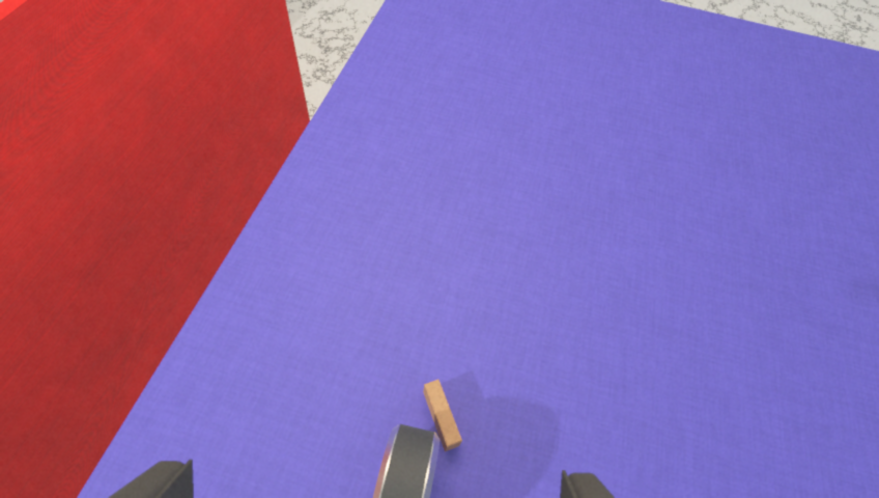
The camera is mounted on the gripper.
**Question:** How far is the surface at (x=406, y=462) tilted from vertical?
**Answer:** 72 degrees

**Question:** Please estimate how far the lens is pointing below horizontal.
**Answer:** 58 degrees

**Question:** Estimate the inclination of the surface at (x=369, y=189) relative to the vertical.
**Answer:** 90 degrees

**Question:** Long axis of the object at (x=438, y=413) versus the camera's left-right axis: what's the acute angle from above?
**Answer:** 69 degrees

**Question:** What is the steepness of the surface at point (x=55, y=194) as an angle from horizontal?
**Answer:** 90 degrees

